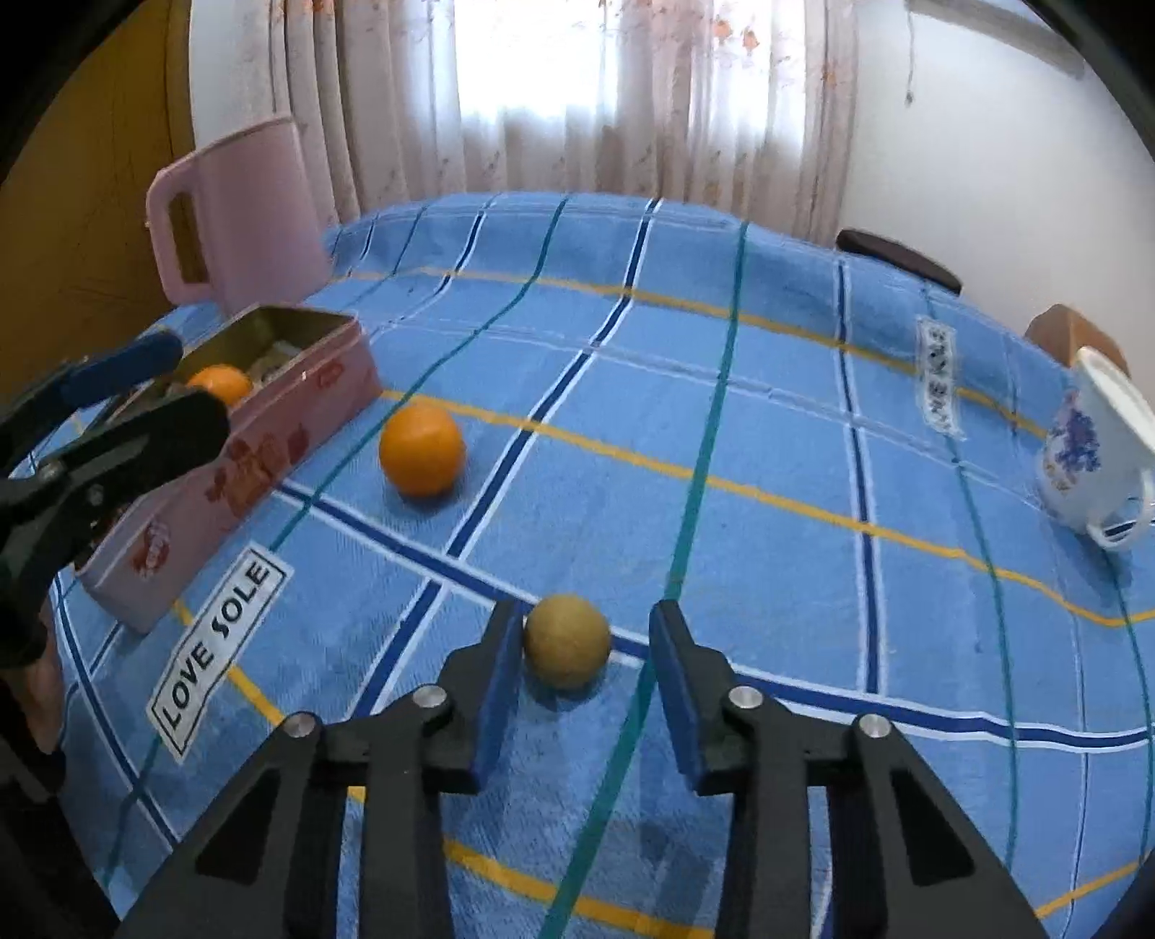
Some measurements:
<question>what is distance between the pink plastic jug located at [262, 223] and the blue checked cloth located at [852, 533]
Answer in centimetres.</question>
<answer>51.8cm</answer>
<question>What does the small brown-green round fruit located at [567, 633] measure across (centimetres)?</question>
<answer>2.5cm</answer>
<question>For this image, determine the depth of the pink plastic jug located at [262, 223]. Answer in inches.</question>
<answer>11.1in</answer>
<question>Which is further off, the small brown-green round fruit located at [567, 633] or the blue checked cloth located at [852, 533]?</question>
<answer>The blue checked cloth</answer>
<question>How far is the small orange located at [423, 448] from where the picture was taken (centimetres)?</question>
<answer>15.8cm</answer>
